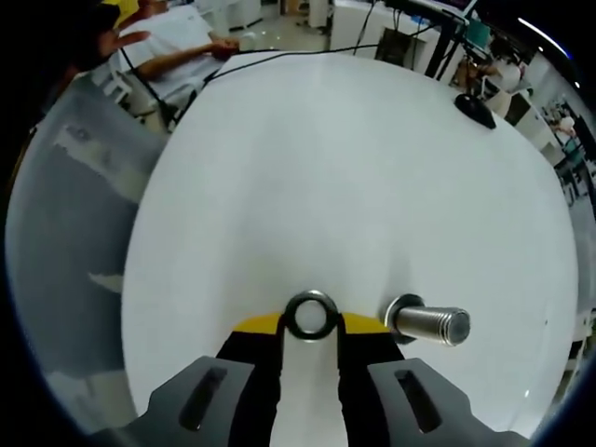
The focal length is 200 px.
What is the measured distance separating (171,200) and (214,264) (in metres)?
0.078

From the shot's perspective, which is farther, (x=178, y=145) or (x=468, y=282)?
(x=178, y=145)

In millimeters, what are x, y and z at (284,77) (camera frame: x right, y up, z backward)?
(-27, 204, -212)

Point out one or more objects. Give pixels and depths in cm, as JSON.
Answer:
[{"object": "silver washer", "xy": [309, 316], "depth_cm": 12.1}]

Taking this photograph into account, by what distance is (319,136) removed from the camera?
17.2cm

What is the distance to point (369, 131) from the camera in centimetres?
17.6

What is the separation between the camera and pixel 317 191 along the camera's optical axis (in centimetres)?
15.2

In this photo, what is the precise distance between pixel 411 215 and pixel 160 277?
0.696 ft

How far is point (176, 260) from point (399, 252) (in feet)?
0.567

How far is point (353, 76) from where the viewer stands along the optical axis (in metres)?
0.217

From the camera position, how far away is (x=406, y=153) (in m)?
0.169

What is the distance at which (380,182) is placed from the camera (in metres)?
0.155

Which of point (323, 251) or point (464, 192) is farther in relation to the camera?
point (464, 192)

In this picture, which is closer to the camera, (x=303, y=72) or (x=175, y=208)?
(x=175, y=208)

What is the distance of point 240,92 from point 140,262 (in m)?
0.225

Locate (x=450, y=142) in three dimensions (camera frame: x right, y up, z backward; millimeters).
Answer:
(182, 107, -181)

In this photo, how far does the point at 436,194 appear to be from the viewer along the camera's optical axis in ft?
0.505

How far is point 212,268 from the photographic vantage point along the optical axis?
131 millimetres
